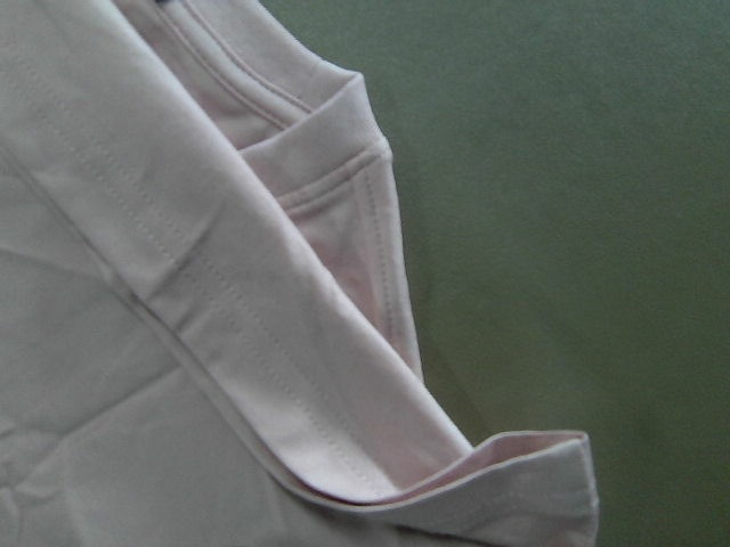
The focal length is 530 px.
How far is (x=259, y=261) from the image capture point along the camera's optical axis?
14.0 centimetres

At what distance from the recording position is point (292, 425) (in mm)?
145

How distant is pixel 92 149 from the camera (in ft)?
0.470

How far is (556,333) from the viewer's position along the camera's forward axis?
5.94 inches

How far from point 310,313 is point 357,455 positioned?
4.1 cm

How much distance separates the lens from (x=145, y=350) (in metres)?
0.145

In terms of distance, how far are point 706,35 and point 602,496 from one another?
0.138 meters

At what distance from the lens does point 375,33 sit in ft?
0.502

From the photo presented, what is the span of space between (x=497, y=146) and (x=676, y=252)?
0.060m

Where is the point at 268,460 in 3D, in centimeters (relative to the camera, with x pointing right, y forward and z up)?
(-2.7, 14.6, -5.2)

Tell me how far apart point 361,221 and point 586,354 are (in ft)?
0.246

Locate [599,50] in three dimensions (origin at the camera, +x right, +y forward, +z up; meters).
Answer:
(0.068, 0.155, 0.065)

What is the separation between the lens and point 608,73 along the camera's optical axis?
0.507 feet

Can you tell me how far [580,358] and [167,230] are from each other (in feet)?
0.395

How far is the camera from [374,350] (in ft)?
0.464

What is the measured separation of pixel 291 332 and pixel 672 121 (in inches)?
4.98

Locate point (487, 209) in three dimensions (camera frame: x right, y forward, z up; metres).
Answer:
(0.035, 0.152, 0.018)

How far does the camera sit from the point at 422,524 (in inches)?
5.50
